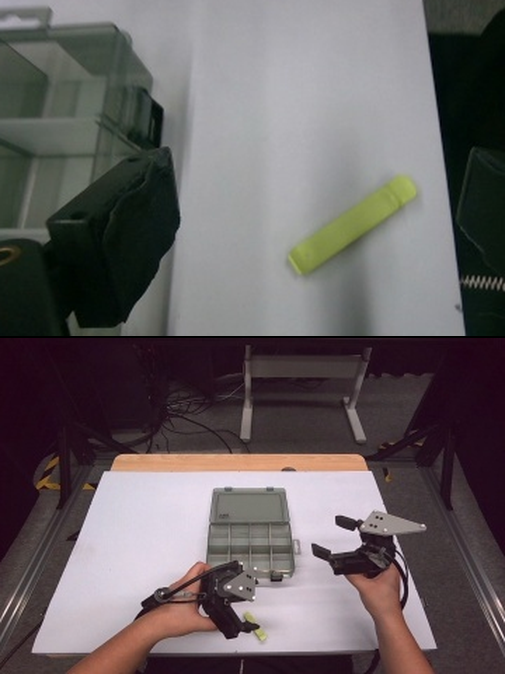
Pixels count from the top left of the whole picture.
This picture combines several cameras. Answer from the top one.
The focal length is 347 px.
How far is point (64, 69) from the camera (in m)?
0.19
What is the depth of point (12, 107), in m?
0.17
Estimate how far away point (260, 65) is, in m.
0.20
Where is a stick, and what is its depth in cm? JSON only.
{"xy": [352, 225], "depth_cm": 16.1}
